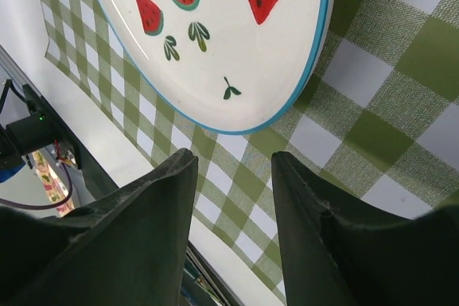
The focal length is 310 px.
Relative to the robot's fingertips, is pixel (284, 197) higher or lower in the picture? Lower.
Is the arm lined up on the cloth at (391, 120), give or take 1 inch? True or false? False.
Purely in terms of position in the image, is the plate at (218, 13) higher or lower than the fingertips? Higher.
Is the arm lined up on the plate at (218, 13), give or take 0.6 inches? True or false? False.
